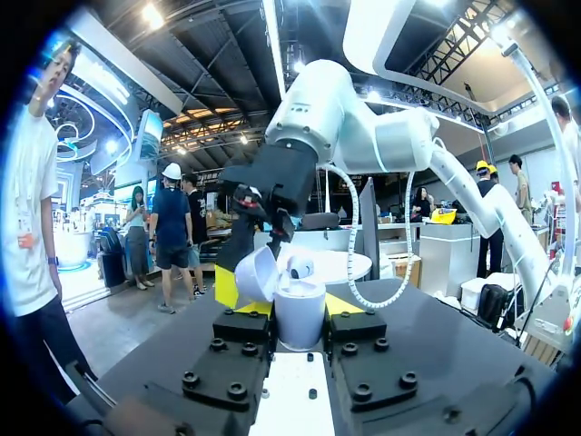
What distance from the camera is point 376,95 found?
110.15 inches

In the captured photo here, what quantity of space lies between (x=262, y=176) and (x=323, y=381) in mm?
272

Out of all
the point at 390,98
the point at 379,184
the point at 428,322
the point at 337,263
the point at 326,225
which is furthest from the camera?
the point at 379,184

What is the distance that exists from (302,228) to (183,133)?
5641 millimetres

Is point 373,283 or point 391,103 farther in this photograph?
point 391,103

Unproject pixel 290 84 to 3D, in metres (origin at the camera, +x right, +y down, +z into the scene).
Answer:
(-0.162, -2.412, 2.701)

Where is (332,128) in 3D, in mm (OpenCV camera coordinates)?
(42, -118, 217)

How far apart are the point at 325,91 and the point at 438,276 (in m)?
2.293

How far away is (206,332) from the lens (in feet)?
1.032

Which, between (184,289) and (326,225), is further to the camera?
(184,289)

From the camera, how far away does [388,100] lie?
2810mm

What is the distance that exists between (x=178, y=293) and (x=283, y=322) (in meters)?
2.708

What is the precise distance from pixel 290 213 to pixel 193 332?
33.6 centimetres

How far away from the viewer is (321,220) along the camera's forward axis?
1.434 meters

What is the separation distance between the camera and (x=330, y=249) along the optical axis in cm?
141.1

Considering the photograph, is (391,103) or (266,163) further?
(391,103)

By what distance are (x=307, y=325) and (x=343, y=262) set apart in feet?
3.173

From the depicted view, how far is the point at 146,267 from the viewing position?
220.9cm

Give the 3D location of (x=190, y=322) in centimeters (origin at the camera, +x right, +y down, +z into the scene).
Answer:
(-25.1, 23.1, 34.3)

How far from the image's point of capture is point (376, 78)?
2.629 meters

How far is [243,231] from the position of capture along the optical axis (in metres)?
0.161

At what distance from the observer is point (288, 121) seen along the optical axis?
0.202m

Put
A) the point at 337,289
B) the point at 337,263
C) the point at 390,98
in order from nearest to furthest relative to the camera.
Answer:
the point at 337,289 → the point at 337,263 → the point at 390,98
